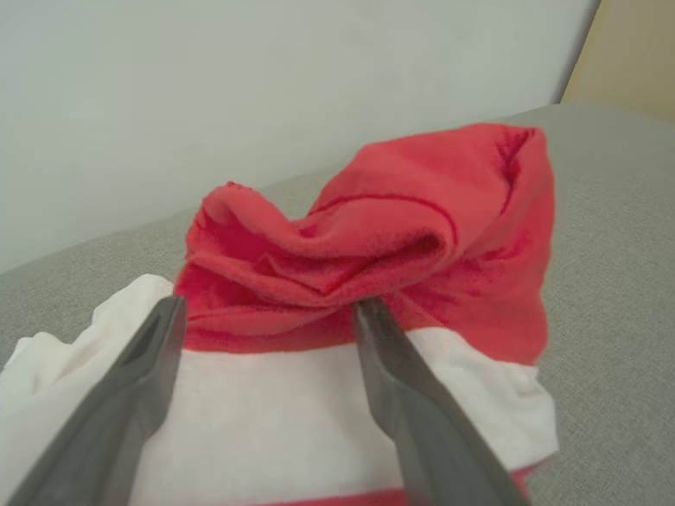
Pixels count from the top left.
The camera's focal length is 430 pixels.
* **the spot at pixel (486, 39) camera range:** 71cm
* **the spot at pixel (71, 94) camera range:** 38cm
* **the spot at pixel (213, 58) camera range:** 45cm
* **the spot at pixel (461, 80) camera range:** 72cm
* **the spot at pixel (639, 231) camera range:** 34cm
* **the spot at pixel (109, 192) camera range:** 45cm
